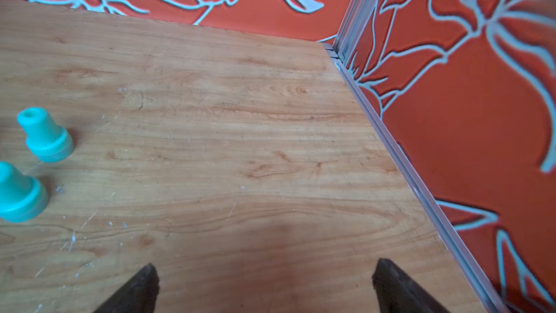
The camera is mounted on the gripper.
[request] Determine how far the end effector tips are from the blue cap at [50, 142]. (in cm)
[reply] 19.8 cm.
